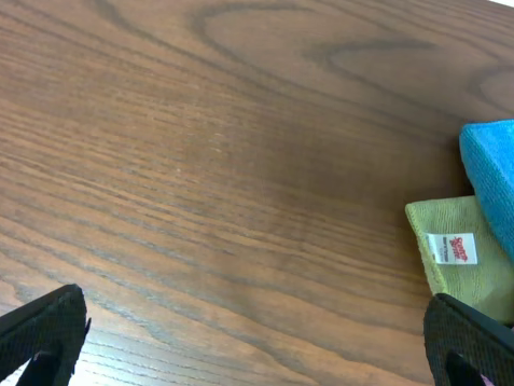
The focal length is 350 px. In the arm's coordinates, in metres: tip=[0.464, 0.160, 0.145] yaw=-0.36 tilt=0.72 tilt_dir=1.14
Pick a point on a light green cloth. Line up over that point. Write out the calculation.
Light green cloth: pixel (487, 284)
Going straight down, the gripper lands at: (239, 304)
Error right in the image: about 0.171 m
Error up in the image: about 0.015 m
Image right, in the arm's axes = (cos(yaw), sin(yaw)) = (cos(-0.36), sin(-0.36)) = (0.936, -0.352)
Image up, in the arm's axes = (-sin(yaw), cos(yaw)) = (0.352, 0.936)
Move = error right * image right + error up * image up = 0.171 * (0.936, -0.352) + 0.015 * (0.352, 0.936) = (0.165, -0.046) m
Goal = tip + move = (0.464, 0.160) + (0.165, -0.046) = (0.629, 0.114) m
Distance to move = sqrt(0.165^2 + (-0.046)^2) = 0.171 m
Lined up before the move (within 0.02 m)? 0.171 >= 0.02, so no
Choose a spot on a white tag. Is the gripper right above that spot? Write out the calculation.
White tag: pixel (454, 249)
Going straight down, the gripper lands at: (239, 304)
Error right in the image: about 0.147 m
Error up in the image: about 0.037 m
Image right, in the arm's axes = (cos(yaw), sin(yaw)) = (cos(-0.36), sin(-0.36)) = (0.936, -0.352)
Image up, in the arm's axes = (-sin(yaw), cos(yaw)) = (0.352, 0.936)
Move = error right * image right + error up * image up = 0.147 * (0.936, -0.352) + 0.037 * (0.352, 0.936) = (0.151, -0.017) m
Goal = tip + move = (0.464, 0.160) + (0.151, -0.017) = (0.615, 0.143) m
Distance to move = sqrt(0.151^2 + (-0.017)^2) = 0.152 m
Lined up (within 0.02 m)? 0.152 >= 0.02, so no
